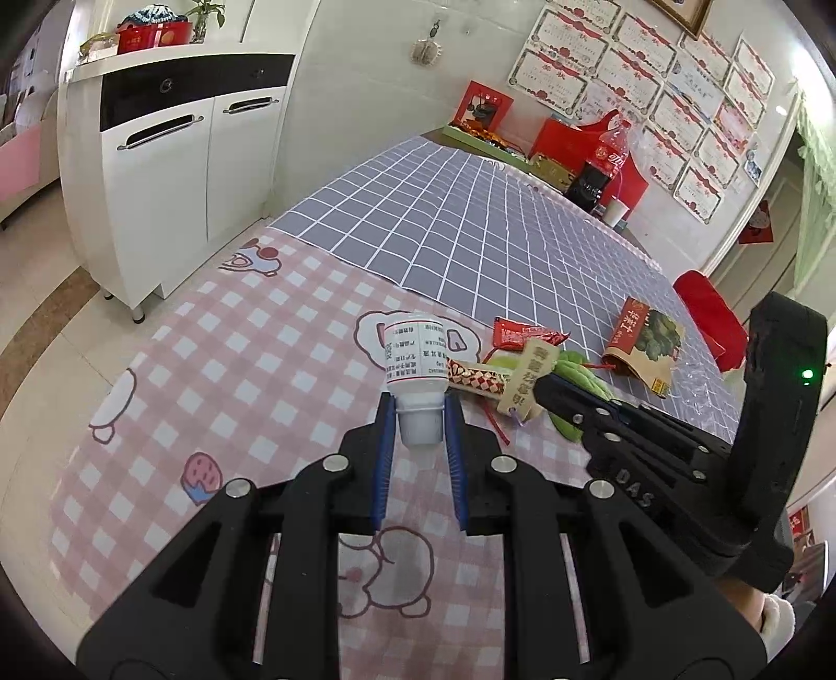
Q: Is the small white bottle near [413, 338] small enough across to fit a 1 centimetre opening?
A: no
Q: Measure the straight-line distance from the small white bottle near [413, 338] to the cola bottle near [602, 166].
A: approx. 95.7 centimetres
Q: Pick the nearer of the small white bottle near [413, 338] and the cola bottle near [602, 166].
A: the small white bottle
Q: I need the length of the small white bottle near [413, 338].
A: approx. 5.0 centimetres
